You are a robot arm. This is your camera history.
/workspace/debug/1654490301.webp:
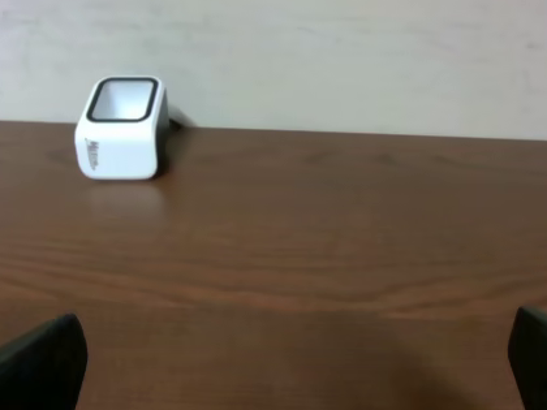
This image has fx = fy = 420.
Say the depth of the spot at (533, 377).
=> About 86 mm
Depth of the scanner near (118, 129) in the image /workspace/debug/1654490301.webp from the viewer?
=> About 459 mm
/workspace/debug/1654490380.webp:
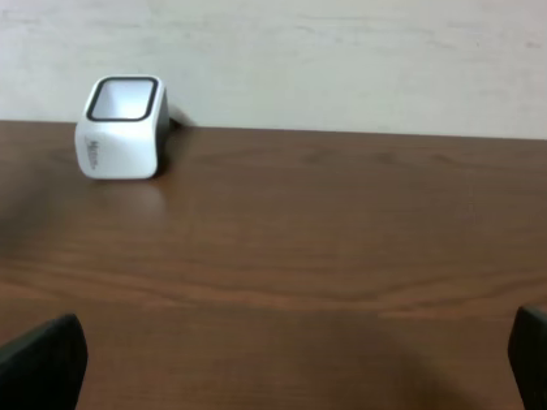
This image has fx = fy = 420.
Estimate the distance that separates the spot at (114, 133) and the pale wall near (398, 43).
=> About 366 mm
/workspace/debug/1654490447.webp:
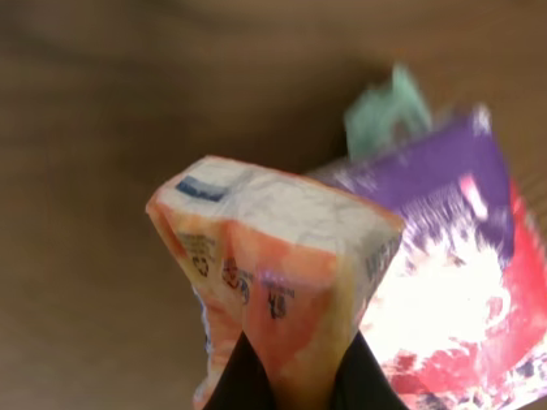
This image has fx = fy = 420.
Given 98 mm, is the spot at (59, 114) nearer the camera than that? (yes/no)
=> No
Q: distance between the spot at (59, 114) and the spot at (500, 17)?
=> About 318 mm
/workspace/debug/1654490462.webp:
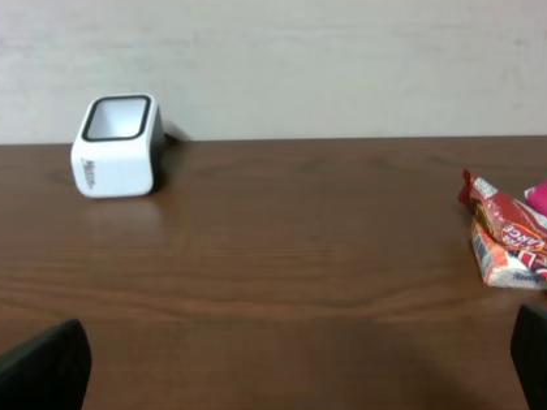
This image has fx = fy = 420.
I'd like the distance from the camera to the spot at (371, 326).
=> About 315 mm
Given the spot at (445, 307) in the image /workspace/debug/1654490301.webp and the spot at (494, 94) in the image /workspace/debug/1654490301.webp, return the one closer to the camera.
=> The spot at (445, 307) in the image /workspace/debug/1654490301.webp
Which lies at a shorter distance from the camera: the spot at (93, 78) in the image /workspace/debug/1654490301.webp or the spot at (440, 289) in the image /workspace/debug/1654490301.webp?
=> The spot at (440, 289) in the image /workspace/debug/1654490301.webp
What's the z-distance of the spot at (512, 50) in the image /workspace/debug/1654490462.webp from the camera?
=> About 523 mm
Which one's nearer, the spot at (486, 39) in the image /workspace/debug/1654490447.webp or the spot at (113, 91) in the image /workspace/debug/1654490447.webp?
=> The spot at (113, 91) in the image /workspace/debug/1654490447.webp
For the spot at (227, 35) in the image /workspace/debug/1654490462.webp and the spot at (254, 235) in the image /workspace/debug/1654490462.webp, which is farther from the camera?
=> The spot at (227, 35) in the image /workspace/debug/1654490462.webp
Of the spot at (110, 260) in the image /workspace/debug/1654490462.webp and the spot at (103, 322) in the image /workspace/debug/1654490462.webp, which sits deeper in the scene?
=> The spot at (110, 260) in the image /workspace/debug/1654490462.webp
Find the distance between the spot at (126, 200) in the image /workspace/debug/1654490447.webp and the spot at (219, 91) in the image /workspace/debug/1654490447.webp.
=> About 75 mm
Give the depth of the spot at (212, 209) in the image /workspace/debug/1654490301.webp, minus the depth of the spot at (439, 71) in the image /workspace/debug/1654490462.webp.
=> -105 mm
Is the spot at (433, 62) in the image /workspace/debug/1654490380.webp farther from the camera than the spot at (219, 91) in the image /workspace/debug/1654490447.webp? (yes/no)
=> Yes
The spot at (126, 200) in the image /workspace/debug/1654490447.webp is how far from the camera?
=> About 205 mm
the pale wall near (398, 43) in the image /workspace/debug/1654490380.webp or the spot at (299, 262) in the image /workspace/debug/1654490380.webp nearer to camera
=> The spot at (299, 262) in the image /workspace/debug/1654490380.webp
